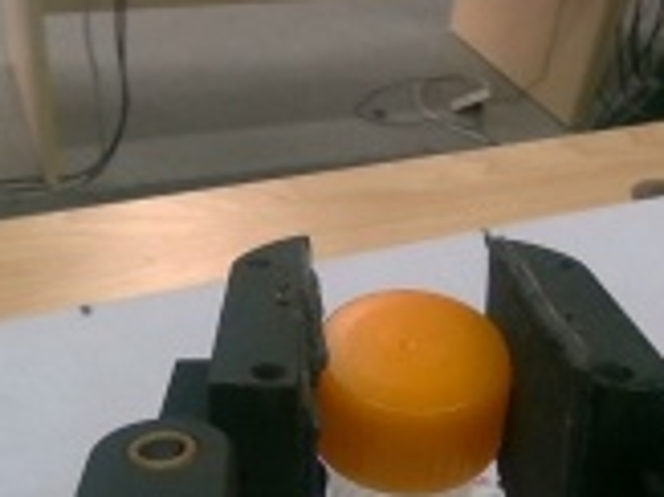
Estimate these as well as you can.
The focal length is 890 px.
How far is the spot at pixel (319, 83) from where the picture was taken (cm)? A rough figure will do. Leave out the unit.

214

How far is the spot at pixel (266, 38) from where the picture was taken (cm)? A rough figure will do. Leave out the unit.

232

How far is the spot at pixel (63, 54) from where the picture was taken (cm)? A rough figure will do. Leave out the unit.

181

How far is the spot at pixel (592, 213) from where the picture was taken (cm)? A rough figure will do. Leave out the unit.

47

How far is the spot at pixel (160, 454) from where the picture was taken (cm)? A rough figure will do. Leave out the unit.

7

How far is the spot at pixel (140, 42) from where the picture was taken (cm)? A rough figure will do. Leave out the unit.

224

